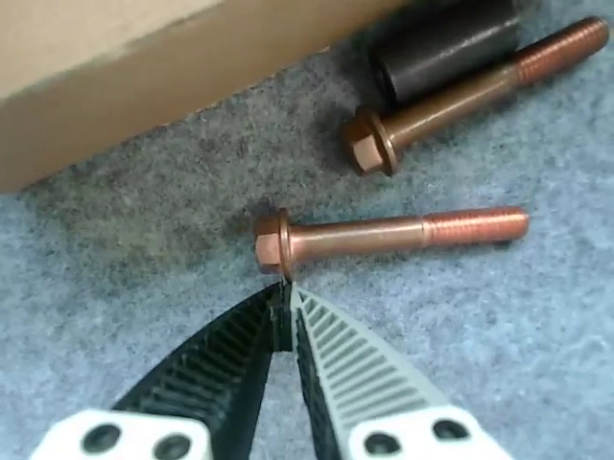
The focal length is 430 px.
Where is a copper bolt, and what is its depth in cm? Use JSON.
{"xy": [374, 138], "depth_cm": 10.4}
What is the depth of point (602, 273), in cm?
12.0
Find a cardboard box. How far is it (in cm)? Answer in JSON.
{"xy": [97, 72], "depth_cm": 6.8}
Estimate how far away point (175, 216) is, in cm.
12.4
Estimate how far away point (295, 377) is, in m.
0.128
